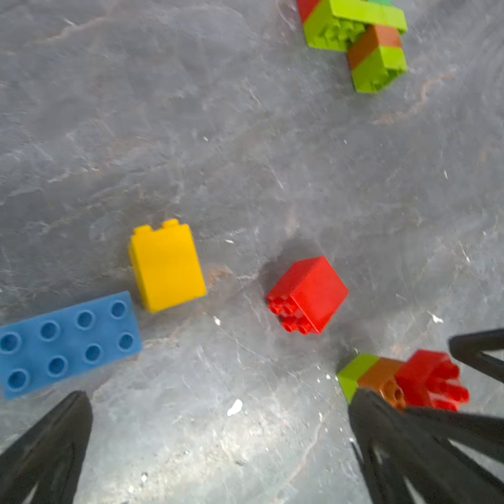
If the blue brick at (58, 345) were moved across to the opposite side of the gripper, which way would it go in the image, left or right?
Right.

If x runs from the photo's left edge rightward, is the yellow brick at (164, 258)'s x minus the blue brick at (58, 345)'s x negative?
No.

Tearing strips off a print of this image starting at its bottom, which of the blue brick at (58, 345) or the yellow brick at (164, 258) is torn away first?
The blue brick.

